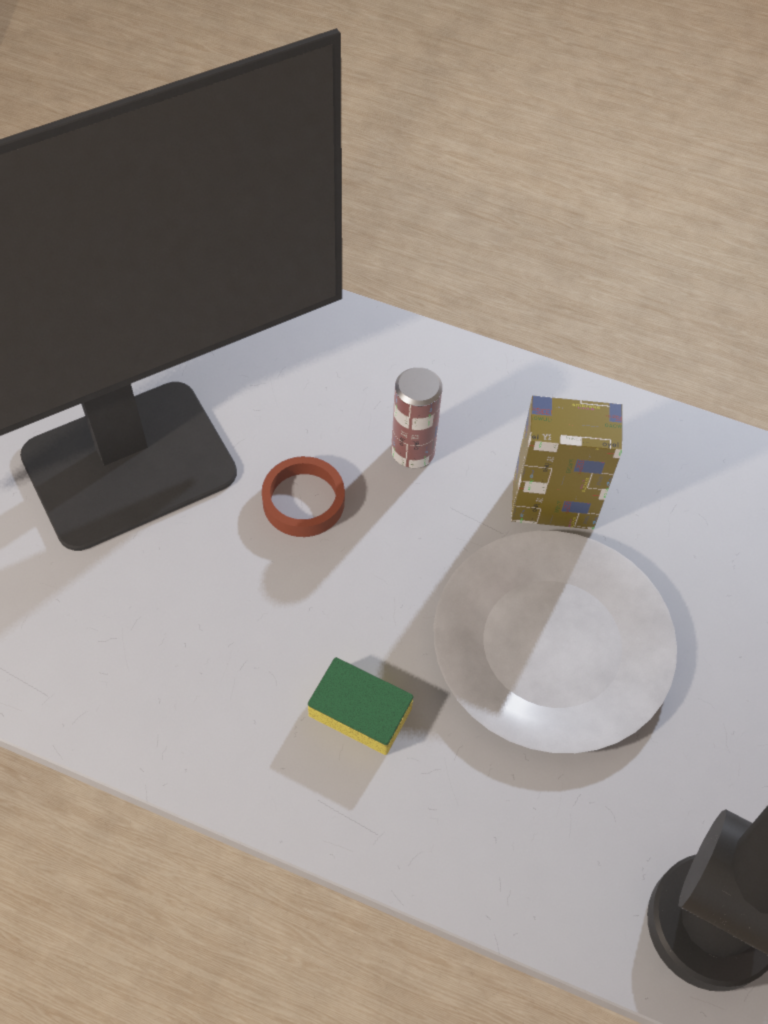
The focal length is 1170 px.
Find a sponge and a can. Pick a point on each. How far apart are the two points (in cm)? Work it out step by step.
Sponge: at (360, 705), depth ≈ 119.8 cm
Can: at (416, 417), depth ≈ 129.8 cm
Difference in the image plane ≈ 31.0 cm
Depth difference = 129.8 - 119.8 = 10.0 cm
Total distance = sqrt(difference in the image plane^2 + depth difference^2) = sqrt(31.0^2 + 10.0^2) = 32.6 cm
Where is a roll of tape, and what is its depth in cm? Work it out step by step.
Location: (299, 469)
Opposite edges: (262, 496), (344, 496)
Size in pixels = 344 - 262 = 82 px
Physical size ≈ 9.4 cm
Distance from the camera = focal length * physical size / size in pixels = 1170 * 9.4 / 82 = 134.1 cm
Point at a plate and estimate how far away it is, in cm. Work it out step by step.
Location: (555, 642)
Opposite edges: (434, 642), (675, 642)
Size in pixels = 675 - 434 = 241 px
Physical size ≈ 26.1 cm
Distance from the camera = focal length * physical size / size in pixels = 1170 * 26.1 / 241 = 126.7 cm
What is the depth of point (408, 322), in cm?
150.7
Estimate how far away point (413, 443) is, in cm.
134.2
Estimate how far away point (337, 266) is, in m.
1.282
